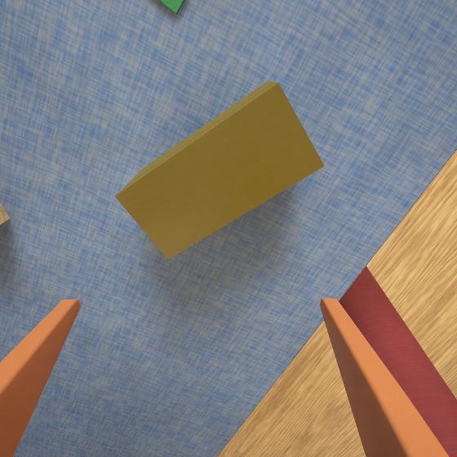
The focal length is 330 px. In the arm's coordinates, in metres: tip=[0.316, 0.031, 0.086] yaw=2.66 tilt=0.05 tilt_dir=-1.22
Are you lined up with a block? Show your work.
Block: pixel (221, 170)
Going straight down, the gripper lands at: (213, 222)
Gap right in the picture ≈ 0.008 m
Gap up in the picture ≈ 0.049 m
Picture right, in the arm's axes = (cos(yaw), sin(yaw)) = (cos(2.66), sin(2.66)) = (-0.886, 0.463)
Picture up, in the arm's axes = (-sin(yaw), cos(yaw)) = (-0.463, -0.886)
Move = gap right · picture right + gap up · picture up = 0.008 · (-0.886, 0.463) + 0.049 · (-0.463, -0.886) = (-0.030, -0.040) m
Goal = tip + move = (0.316, 0.031) + (-0.030, -0.040) = (0.286, -0.009) m
Distance to move = √((-0.030)² + (-0.040)²) = 0.050 m
Lined up (within 0.02 m)? 0.050 ≥ 0.02, so no
